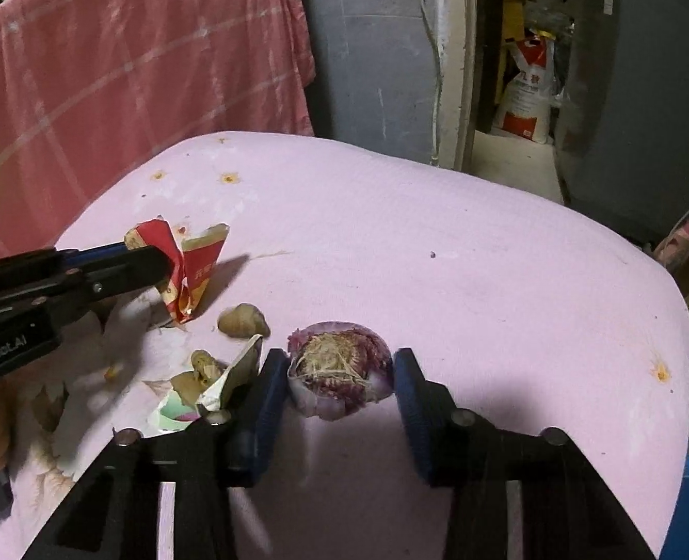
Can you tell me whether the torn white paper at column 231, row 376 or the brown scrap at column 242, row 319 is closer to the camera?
torn white paper
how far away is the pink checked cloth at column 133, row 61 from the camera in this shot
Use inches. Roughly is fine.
8
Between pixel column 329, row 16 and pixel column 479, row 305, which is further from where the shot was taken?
pixel column 329, row 16
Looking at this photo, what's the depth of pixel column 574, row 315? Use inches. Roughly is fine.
4
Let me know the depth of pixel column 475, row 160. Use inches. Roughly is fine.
42
